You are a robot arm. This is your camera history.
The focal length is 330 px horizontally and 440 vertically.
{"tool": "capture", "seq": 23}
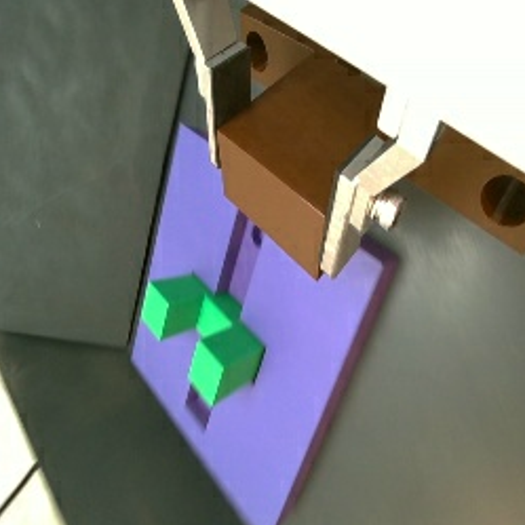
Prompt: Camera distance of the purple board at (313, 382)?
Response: 270 mm

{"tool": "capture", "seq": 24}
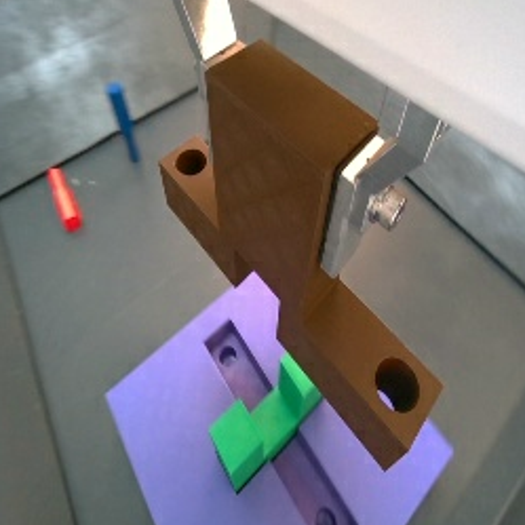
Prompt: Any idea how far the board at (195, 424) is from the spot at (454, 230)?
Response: 403 mm

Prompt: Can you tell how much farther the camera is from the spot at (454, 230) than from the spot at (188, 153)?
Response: 243 mm

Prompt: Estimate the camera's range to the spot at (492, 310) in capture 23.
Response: 244 mm

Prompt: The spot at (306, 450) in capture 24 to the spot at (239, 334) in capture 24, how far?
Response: 107 mm

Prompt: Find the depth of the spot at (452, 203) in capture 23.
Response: 171 mm

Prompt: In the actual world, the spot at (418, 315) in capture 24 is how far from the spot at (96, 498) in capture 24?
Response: 393 mm

